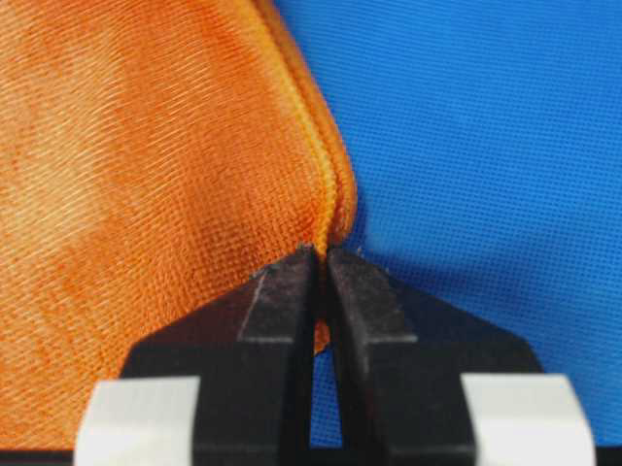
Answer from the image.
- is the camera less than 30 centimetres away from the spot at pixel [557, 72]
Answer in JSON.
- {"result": true}
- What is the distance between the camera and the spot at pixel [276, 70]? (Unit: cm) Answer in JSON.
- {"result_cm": 17.6}
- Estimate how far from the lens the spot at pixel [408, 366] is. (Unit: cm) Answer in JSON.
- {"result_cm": 8.1}
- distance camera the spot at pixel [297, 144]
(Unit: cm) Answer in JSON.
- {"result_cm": 17.3}
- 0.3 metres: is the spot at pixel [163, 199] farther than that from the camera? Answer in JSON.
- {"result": false}
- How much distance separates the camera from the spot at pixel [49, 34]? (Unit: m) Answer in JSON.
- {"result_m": 0.181}
